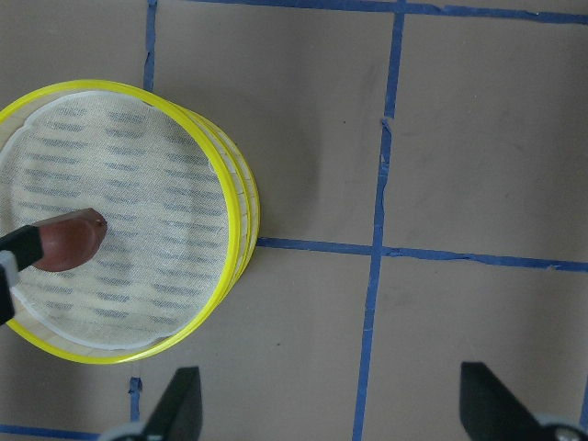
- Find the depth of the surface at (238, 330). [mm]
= 448
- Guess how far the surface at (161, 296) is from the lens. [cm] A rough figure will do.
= 36
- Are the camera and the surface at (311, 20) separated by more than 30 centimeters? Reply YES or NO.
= YES
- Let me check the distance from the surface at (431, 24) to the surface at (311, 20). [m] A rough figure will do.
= 0.11
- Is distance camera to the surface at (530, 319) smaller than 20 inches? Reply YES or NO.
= YES
